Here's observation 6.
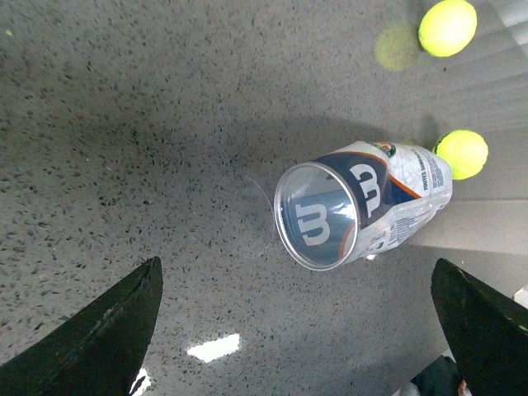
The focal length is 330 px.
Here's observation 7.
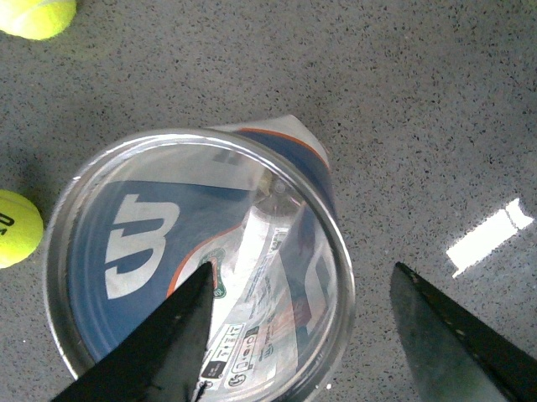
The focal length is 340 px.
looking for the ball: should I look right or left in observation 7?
left
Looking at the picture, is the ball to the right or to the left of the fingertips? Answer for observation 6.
right
